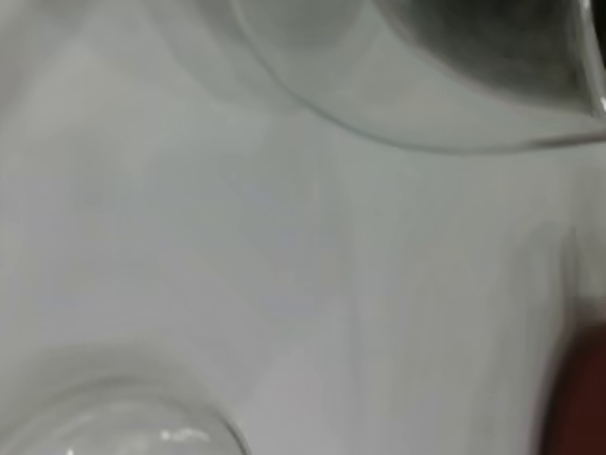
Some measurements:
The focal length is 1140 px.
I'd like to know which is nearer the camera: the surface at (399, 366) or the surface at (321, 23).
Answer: surface at (321, 23)
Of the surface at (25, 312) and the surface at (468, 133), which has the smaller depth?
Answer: surface at (25, 312)
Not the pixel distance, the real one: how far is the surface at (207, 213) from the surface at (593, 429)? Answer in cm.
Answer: 20.8
